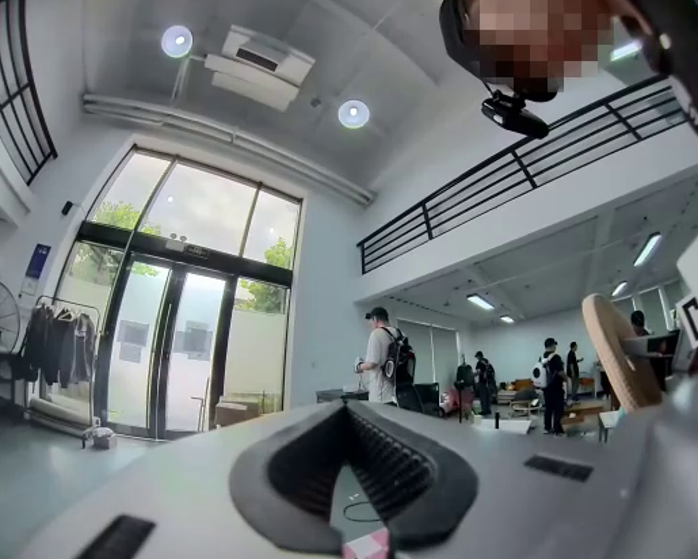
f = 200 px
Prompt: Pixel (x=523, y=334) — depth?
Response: The camera's distance to pixel (x=523, y=334) comes out to 4.84 metres.

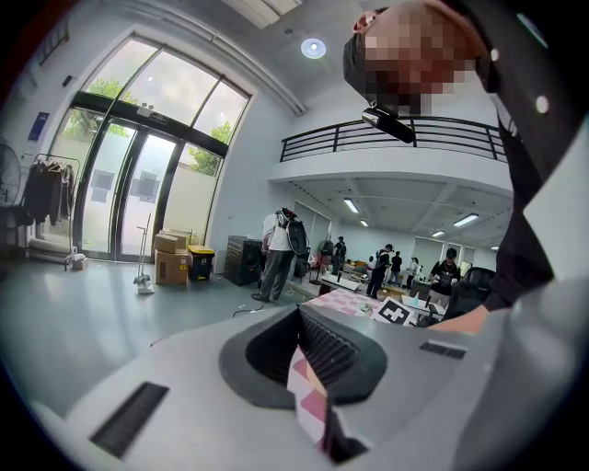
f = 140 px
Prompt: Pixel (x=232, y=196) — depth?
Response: The camera's distance to pixel (x=232, y=196) comes out to 2.80 metres.

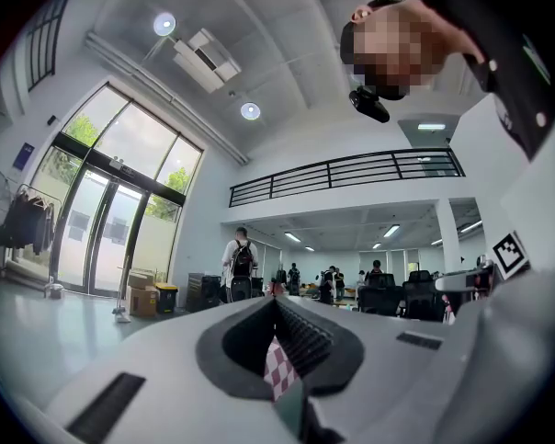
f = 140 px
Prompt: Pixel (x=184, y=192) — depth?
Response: The camera's distance to pixel (x=184, y=192) comes out to 3.35 metres.

